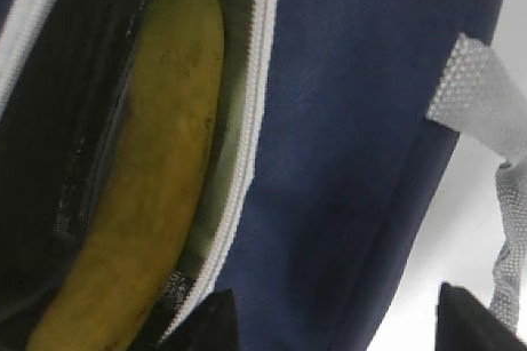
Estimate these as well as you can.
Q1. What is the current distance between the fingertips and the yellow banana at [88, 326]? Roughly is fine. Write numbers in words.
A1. six inches

